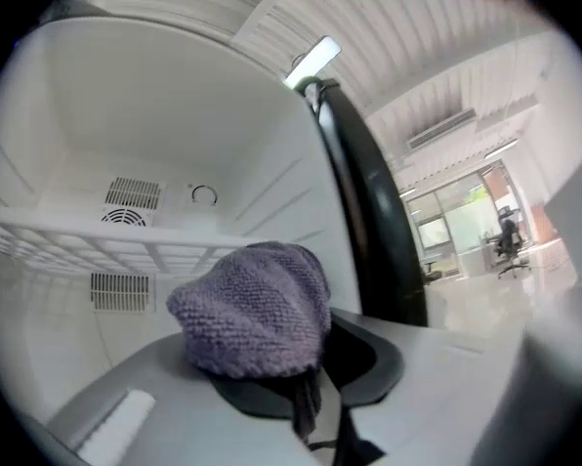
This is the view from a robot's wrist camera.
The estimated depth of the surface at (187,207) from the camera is 0.211m.
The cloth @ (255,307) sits 0.065m from the camera.
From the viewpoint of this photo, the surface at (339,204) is 0.102m away.
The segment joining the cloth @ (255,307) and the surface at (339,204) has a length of 0.085m.
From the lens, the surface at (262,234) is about 0.159m away.
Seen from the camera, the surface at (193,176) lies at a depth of 0.229m.
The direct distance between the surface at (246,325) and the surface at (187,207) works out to 0.226m.
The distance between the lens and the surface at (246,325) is 0.059m.
